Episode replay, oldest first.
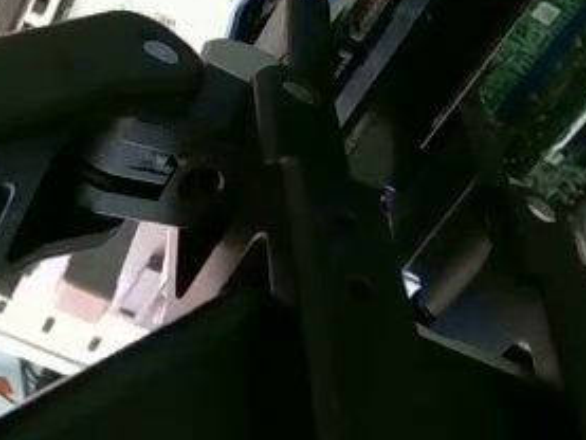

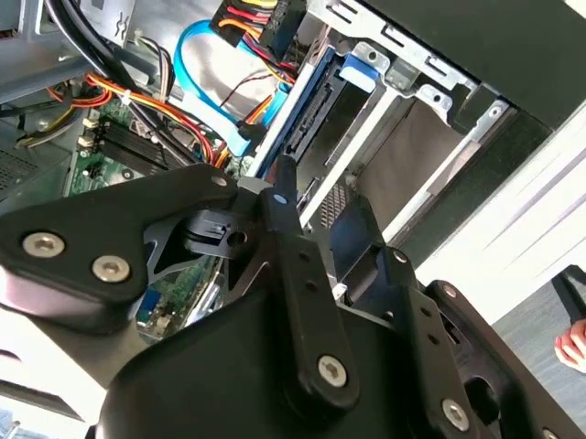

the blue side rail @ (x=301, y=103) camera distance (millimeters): 184
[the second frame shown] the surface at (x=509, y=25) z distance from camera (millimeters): 136
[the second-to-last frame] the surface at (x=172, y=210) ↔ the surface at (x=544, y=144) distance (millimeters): 373
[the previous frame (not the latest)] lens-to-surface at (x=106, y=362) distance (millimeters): 74
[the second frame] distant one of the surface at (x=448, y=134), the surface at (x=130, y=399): surface at (x=448, y=134)
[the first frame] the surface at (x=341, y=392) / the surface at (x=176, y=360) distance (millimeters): 15
